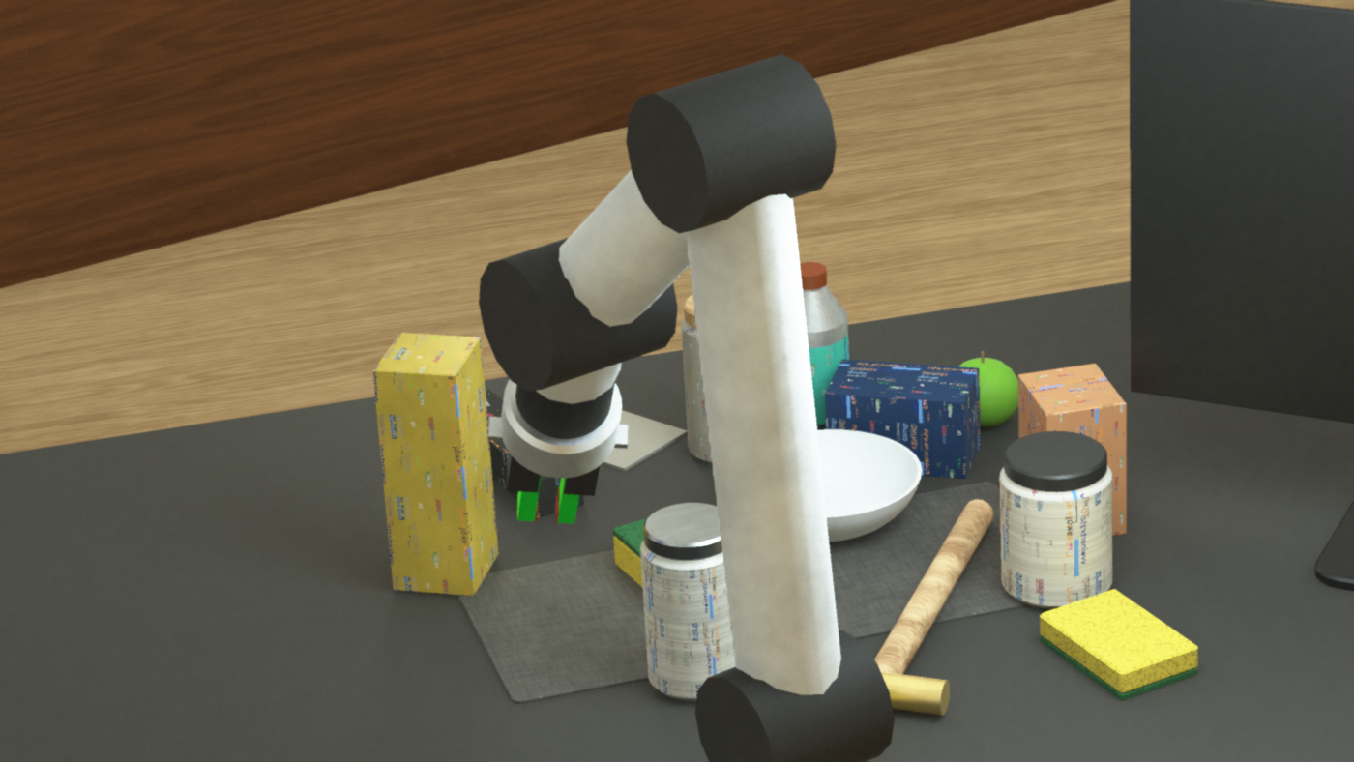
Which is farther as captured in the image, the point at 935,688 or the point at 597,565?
the point at 597,565

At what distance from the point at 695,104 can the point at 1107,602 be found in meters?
0.777

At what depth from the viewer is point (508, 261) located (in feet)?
8.892

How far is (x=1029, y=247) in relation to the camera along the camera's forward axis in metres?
5.966

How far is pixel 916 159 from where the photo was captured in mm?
6288

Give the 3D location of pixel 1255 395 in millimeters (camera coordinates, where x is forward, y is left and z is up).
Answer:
(3282, -472, -11)

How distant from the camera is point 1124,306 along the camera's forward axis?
12.250 feet

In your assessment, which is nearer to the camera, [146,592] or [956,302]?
[146,592]

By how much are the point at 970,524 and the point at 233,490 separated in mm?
652

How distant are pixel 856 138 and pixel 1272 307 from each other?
3155 mm

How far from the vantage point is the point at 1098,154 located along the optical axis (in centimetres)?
626.7

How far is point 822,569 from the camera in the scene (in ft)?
8.884

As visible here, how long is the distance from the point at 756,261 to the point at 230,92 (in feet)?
11.725

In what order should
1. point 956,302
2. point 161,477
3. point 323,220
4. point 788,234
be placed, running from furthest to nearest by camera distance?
point 323,220, point 956,302, point 161,477, point 788,234

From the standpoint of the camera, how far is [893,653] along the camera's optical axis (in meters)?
3.123

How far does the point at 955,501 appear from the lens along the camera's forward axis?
11.148 ft

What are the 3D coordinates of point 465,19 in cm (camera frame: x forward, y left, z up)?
(624.8, 32.8, 56.0)
